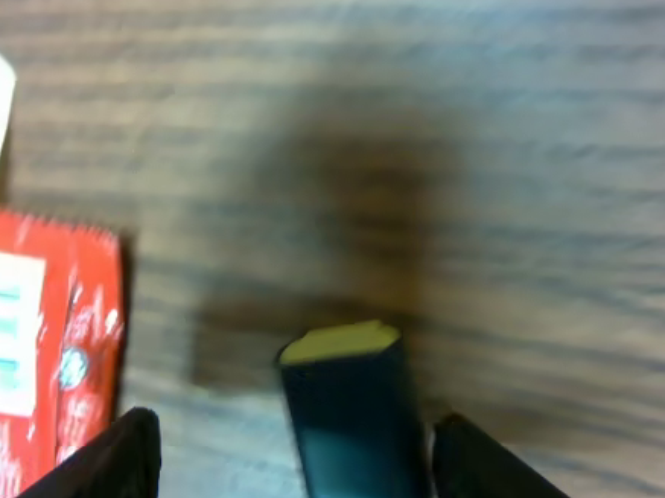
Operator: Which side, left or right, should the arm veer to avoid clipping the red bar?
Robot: Right.
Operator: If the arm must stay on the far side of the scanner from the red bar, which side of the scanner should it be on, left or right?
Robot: Right.
